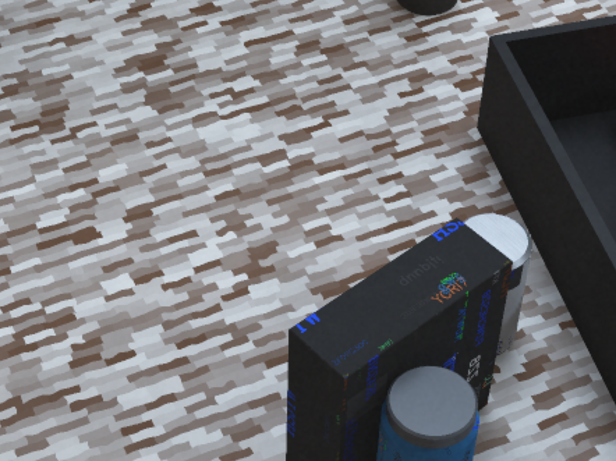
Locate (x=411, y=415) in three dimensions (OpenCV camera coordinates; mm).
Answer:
(76, 135, 1137)

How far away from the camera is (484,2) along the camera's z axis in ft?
5.569

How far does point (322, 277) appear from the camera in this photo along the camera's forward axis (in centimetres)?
142.2

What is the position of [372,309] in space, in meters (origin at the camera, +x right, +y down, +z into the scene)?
(0.048, 0.059, 1.157)

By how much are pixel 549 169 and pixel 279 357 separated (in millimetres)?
292

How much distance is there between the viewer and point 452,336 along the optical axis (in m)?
1.197

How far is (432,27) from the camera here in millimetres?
1667

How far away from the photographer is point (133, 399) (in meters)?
1.325

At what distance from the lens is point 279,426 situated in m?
1.309

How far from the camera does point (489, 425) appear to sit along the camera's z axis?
4.313 feet

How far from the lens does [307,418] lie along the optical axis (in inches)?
47.03

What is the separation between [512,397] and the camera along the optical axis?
133.5 cm

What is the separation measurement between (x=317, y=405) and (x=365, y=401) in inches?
1.50

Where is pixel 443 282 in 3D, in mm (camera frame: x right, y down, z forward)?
(103, 39, 1177)
